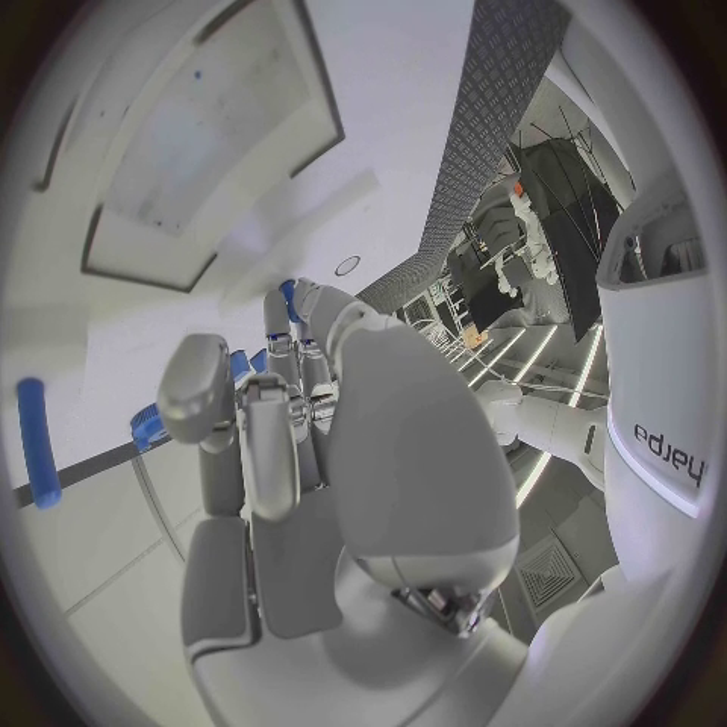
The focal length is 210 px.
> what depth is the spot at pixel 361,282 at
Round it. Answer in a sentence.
The camera sees the spot at pixel 361,282 at a depth of 0.21 m.
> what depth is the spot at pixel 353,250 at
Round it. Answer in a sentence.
The camera sees the spot at pixel 353,250 at a depth of 0.14 m.
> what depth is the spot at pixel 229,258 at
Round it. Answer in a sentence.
The camera sees the spot at pixel 229,258 at a depth of 0.07 m.
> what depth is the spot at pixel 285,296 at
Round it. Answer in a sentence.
The camera sees the spot at pixel 285,296 at a depth of 0.13 m.
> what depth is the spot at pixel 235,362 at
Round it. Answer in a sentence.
The camera sees the spot at pixel 235,362 at a depth of 0.16 m.
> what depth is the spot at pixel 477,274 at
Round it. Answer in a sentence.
The camera sees the spot at pixel 477,274 at a depth of 2.24 m.
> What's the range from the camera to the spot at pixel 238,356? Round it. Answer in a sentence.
The spot at pixel 238,356 has a depth from the camera of 0.16 m.
